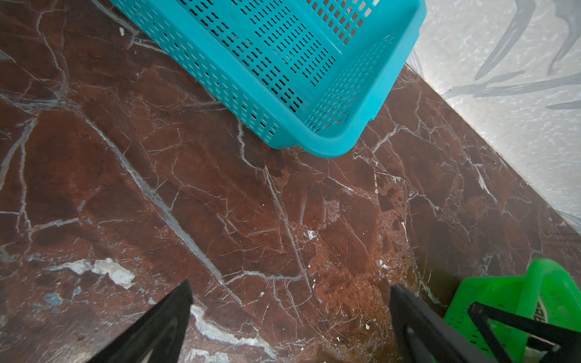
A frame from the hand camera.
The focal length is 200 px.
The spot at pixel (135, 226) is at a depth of 7.0 in.
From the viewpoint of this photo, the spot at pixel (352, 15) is 10.9 in away.
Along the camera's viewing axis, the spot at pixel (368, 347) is 9.3 in out.
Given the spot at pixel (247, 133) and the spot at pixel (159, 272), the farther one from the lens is the spot at pixel (247, 133).
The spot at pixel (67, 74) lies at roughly 7.1 in from the camera.
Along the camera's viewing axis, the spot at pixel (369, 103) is 6.6 in out.
